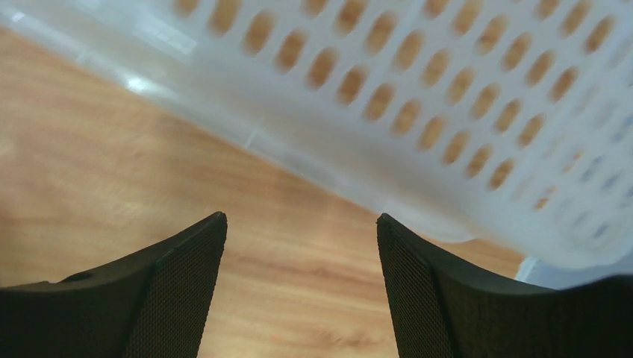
larger camera distance the surface at [489, 102] or the surface at [538, 238]	The surface at [538, 238]
larger camera distance the surface at [56, 206] or the surface at [107, 31]	The surface at [56, 206]
true distance the surface at [489, 102] to the surface at [538, 238]	0.113 m
the surface at [32, 154] distance to camera	0.186 m
